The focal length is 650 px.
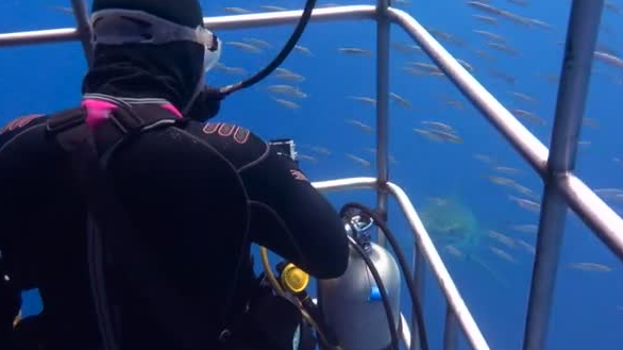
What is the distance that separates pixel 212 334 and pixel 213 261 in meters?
0.15

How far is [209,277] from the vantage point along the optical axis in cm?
114

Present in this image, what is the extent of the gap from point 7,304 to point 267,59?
29562 mm

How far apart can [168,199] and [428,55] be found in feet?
2.21

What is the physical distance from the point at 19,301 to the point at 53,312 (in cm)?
14

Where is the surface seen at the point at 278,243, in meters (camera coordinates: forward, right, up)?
(1.23, -0.06, -0.13)

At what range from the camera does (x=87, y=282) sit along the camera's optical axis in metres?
1.18

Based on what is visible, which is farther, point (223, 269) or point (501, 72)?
point (501, 72)

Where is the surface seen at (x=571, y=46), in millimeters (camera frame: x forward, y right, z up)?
(772, 308, 152)

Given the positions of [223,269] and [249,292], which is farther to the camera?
[249,292]

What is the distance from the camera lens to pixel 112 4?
1.21 meters

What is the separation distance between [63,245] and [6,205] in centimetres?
12

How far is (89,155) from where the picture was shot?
3.42ft

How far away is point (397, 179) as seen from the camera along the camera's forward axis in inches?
1218

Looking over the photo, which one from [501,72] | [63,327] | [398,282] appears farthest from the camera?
[501,72]

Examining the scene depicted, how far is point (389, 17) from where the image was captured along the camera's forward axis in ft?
5.98

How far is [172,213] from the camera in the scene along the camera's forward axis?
107 centimetres

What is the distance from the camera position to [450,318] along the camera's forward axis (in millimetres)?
1553

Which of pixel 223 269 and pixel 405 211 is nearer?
pixel 223 269

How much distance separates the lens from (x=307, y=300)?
169 centimetres

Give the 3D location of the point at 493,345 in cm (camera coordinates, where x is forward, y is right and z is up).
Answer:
(1914, 534, -498)

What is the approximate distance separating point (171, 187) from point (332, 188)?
1.10 metres

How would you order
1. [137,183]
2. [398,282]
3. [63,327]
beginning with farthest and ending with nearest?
1. [398,282]
2. [63,327]
3. [137,183]
